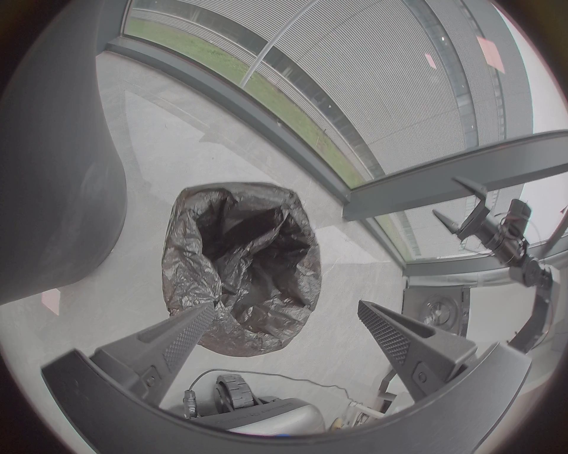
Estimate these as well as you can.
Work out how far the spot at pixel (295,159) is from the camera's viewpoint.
605mm
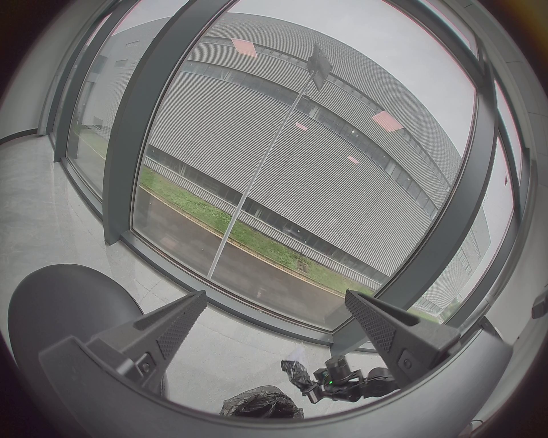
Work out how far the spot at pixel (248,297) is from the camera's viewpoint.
733mm
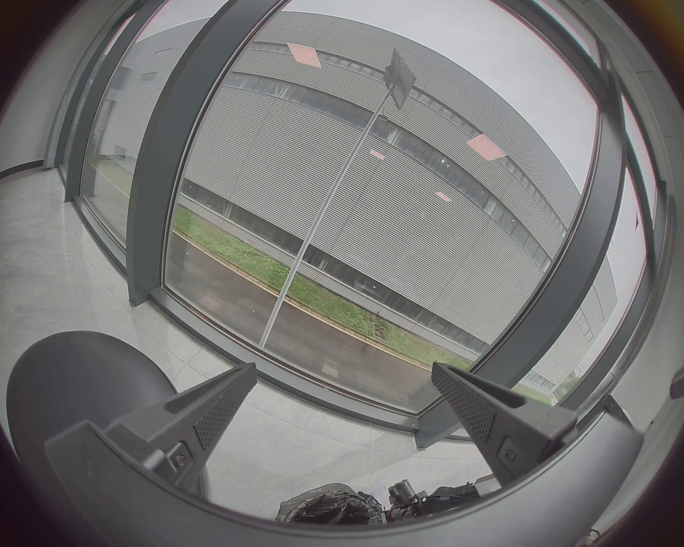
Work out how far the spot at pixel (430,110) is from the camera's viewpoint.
387mm
